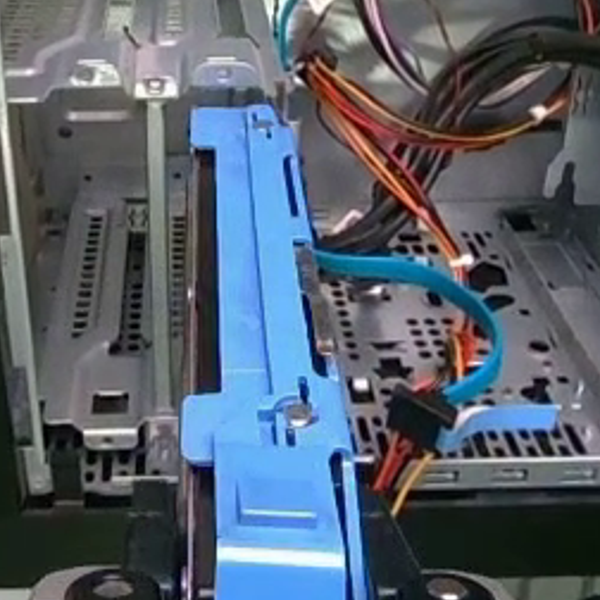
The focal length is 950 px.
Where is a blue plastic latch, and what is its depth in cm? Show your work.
Location: (275, 432)
Endpoints: (181, 425), (347, 406)
Apparent size = sqrt((347 - 181)^2 + (425 - 406)^2) = 167 px
Real size ≈ 2.5 cm
Distance from the camera = focal length * real size / apparent size = 950 * 2.5 / 167 = 14.2 cm
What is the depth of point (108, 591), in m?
0.107
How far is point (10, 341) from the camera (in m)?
0.269
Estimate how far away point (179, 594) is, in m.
0.117
